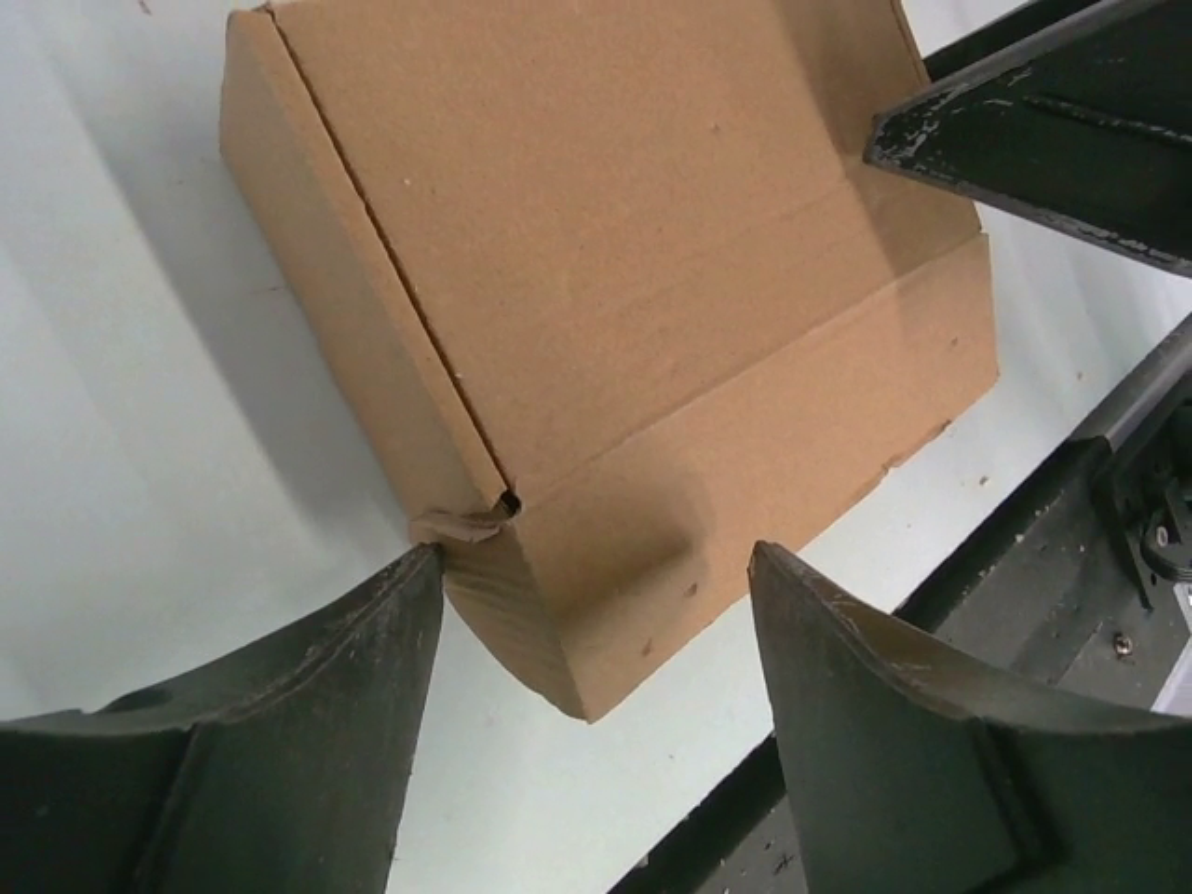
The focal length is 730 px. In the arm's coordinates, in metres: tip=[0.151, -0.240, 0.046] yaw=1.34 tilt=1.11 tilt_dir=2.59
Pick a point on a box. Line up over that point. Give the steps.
Box: pixel (615, 280)
Where the gripper would land: (593, 539)
Error right in the picture ~ -0.002 m
Error up in the picture ~ 0.051 m
Picture right, in the arm's axes = (cos(yaw), sin(yaw)) = (cos(1.34), sin(1.34)) = (0.229, 0.973)
Picture up, in the arm's axes = (-sin(yaw), cos(yaw)) = (-0.973, 0.229)
Move = error right * picture right + error up * picture up = -0.002 * (0.229, 0.973) + 0.051 * (-0.973, 0.229) = (-0.050, 0.010) m
Goal = tip + move = (0.151, -0.240) + (-0.050, 0.010) = (0.101, -0.230) m
Length of the move = sqrt((-0.050)**2 + 0.010**2) = 0.051 m
Lined up already (within 0.02 m)? 0.051 >= 0.02, so no
